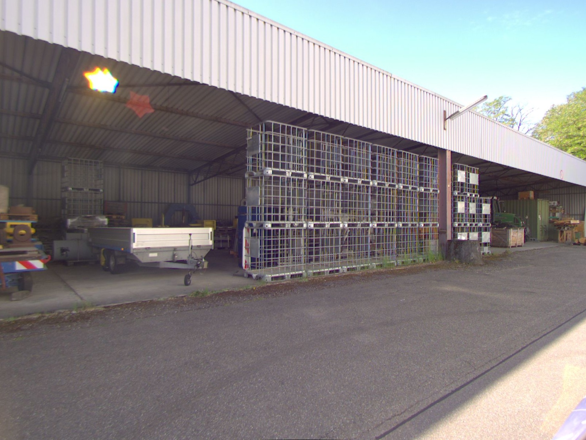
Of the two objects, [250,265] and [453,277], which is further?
[250,265]

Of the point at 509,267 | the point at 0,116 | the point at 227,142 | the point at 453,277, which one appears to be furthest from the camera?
the point at 227,142

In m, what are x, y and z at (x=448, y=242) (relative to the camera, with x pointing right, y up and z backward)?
(5.53, -0.78, -12.74)

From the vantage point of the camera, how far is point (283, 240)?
9710mm

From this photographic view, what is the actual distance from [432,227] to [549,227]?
61.8 ft

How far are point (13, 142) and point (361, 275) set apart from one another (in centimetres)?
1523

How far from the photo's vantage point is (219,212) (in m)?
23.0

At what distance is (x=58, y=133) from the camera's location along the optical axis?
47.9 ft

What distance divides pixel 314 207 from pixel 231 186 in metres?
15.7

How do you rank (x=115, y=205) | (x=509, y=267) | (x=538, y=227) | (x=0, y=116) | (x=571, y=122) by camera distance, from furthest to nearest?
(x=571, y=122), (x=538, y=227), (x=115, y=205), (x=0, y=116), (x=509, y=267)

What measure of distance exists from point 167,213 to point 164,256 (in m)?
13.0

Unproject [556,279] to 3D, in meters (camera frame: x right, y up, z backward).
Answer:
(6.45, -1.40, -8.71)

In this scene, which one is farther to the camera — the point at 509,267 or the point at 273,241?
the point at 509,267

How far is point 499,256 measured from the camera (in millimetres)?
13896

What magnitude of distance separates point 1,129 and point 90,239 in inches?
277

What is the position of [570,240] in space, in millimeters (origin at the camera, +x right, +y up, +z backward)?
(18610, -1316, -23738)

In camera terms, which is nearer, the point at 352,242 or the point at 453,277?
the point at 453,277

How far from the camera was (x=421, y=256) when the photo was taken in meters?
11.8

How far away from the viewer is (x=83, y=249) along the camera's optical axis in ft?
35.6

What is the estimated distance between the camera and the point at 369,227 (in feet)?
33.2

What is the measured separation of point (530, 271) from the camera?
10052 mm

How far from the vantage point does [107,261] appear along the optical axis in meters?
9.39

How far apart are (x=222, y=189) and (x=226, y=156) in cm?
521
